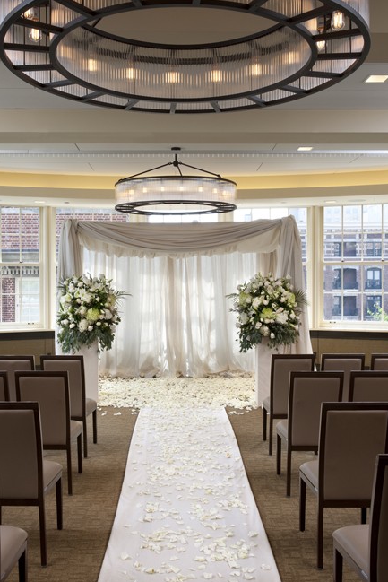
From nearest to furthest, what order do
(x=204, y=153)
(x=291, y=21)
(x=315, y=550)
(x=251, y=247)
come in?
1. (x=291, y=21)
2. (x=315, y=550)
3. (x=204, y=153)
4. (x=251, y=247)

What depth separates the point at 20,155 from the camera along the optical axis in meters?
8.45

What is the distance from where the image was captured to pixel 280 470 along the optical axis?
5523 mm

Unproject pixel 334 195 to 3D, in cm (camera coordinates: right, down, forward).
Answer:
(228, -154, 1029)

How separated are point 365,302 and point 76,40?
385 inches

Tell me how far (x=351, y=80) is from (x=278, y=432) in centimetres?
295

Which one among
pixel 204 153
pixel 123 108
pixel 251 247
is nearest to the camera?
pixel 123 108

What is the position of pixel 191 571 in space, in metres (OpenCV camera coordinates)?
(-0.02, 1.56, 3.52)

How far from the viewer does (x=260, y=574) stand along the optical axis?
138 inches

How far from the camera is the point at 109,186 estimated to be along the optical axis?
35.1 ft

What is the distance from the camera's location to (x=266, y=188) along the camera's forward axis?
10.6 meters

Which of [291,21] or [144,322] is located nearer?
[291,21]

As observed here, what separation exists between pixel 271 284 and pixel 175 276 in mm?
3146

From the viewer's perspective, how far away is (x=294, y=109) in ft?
20.7

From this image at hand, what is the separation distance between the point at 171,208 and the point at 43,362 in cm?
307

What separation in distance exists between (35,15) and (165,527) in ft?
10.6

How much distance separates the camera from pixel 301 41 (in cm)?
274

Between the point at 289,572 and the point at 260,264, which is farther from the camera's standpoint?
the point at 260,264

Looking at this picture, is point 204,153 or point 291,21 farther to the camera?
point 204,153

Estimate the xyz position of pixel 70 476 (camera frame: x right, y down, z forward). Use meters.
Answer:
(-0.96, 1.44, 4.89)

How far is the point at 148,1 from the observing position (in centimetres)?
194

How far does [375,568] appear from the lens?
2595 mm

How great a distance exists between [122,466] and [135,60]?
381 centimetres
